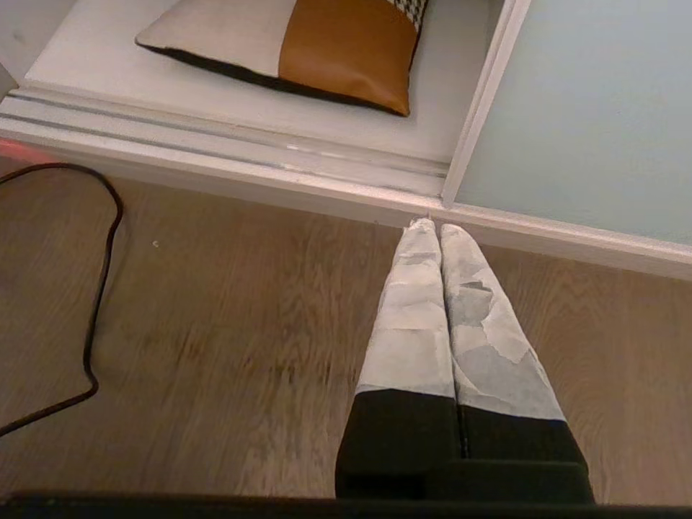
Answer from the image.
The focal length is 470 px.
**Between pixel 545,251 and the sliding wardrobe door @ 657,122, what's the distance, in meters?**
0.306 m

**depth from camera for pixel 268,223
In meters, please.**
0.810 m

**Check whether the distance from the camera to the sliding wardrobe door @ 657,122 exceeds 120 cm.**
no

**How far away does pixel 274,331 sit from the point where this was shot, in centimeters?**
73.1 cm

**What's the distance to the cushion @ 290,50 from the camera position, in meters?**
0.732 m

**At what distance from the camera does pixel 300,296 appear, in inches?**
29.7 in

